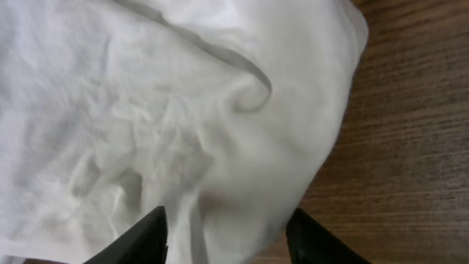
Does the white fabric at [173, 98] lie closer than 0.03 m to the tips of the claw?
No
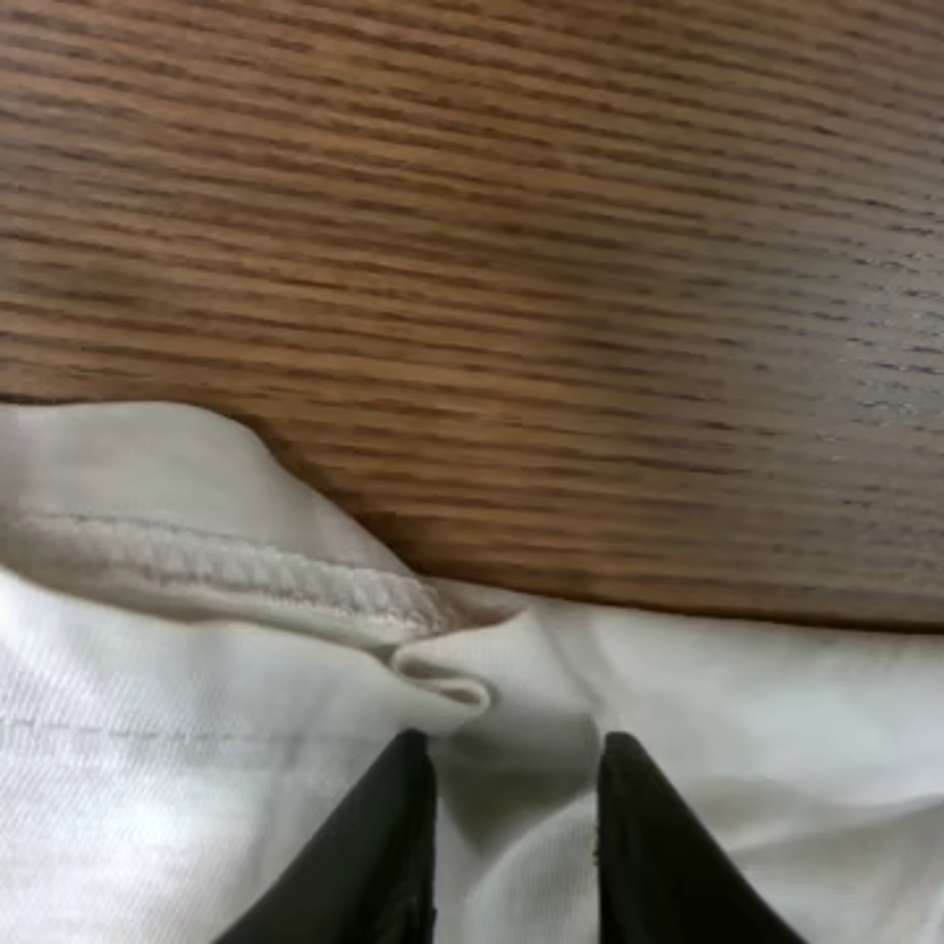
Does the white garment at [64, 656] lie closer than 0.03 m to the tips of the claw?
No
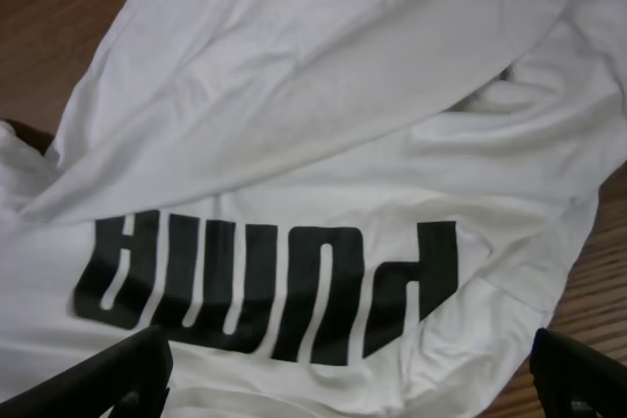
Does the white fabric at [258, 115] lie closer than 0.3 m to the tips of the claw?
Yes
